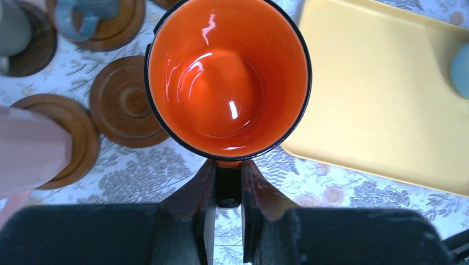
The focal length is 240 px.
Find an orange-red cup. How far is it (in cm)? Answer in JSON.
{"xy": [227, 77], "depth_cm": 16.0}
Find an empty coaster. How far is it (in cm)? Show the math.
Position in the image: (124, 102)
Edges: (110, 63), (136, 147)
Apparent size = √((136 - 110)² + (147 - 63)²) = 88 px
True size ≈ 10.3 cm
Depth = focal length · true size / apparent size = 240 · 10.3 / 88 = 28.1 cm
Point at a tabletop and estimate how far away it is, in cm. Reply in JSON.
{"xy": [137, 166], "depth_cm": 28.6}
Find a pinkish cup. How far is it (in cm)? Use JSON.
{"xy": [30, 149], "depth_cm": 19.4}
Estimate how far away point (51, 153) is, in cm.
22.1
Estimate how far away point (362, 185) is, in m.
0.313
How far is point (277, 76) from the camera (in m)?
0.149
